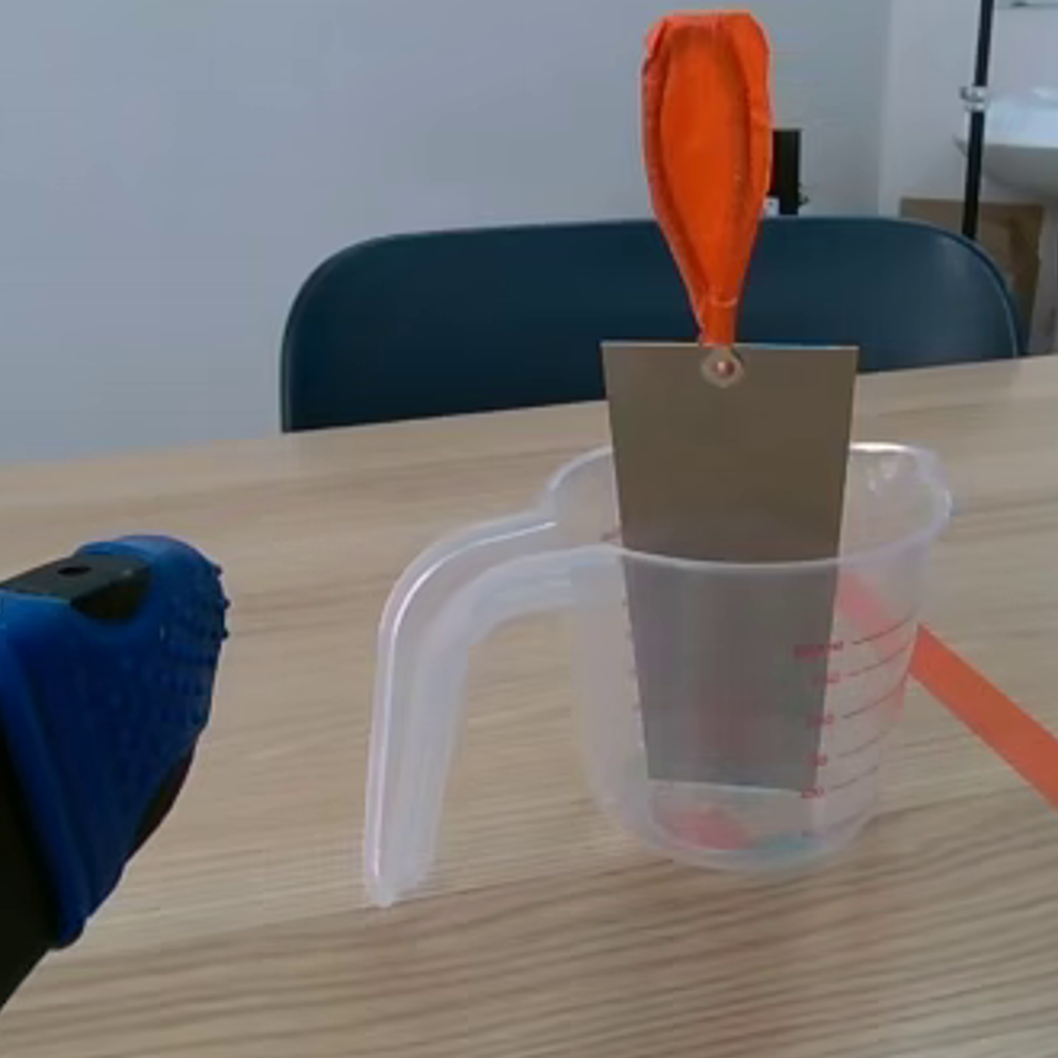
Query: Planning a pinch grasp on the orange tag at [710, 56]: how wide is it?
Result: About 18 mm, judging by the image.
